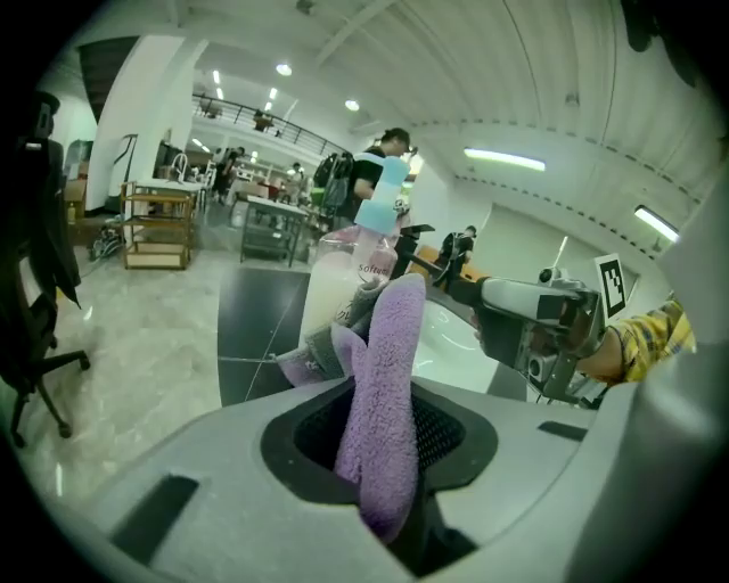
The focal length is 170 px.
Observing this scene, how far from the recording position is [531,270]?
2919 mm

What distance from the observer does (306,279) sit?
364 millimetres

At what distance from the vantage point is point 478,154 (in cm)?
185.1

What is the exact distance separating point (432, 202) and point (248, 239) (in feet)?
13.933

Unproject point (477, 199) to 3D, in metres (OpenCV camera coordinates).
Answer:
(2.565, -2.209, 3.457)

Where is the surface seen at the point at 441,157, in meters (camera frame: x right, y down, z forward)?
(1.535, -2.923, 3.036)

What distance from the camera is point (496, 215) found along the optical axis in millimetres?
3330

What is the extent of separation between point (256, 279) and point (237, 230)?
240.0cm

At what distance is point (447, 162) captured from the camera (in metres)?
3.157

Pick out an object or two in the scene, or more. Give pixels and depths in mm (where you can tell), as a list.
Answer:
- cloth [387, 387]: 79 mm
- bottle [334, 287]

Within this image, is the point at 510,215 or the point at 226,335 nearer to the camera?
the point at 226,335

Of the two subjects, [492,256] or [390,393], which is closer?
[390,393]

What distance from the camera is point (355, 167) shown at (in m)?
1.061

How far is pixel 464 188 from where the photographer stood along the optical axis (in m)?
3.610

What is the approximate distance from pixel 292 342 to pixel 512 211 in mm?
4782

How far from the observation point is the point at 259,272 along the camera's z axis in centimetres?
30.7

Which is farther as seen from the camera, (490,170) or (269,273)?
(490,170)

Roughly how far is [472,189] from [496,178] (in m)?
0.758
